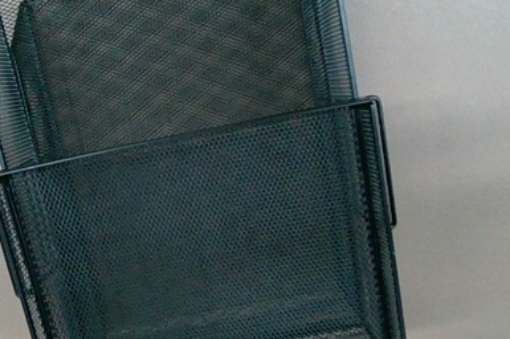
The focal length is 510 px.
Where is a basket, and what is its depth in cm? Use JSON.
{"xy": [176, 261], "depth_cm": 48.5}
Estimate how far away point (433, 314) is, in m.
0.488
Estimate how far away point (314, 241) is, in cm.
47.7
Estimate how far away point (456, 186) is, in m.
0.466
